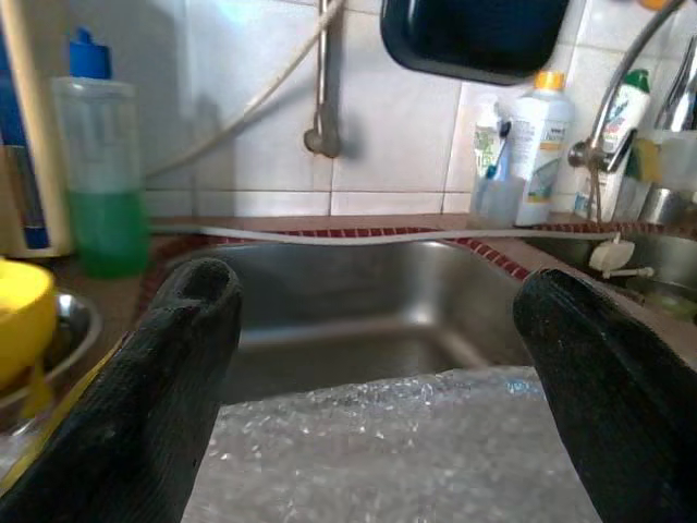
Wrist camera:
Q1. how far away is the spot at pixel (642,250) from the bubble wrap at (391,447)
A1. ~74.9 cm.

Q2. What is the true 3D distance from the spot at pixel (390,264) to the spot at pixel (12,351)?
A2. ~44.8 cm.

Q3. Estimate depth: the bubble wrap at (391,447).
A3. ~21.9 cm.

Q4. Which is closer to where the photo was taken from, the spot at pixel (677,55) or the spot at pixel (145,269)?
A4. The spot at pixel (145,269).

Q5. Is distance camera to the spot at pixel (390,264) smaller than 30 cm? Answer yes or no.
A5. No.

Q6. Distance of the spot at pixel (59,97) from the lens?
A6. ~34.4 cm.

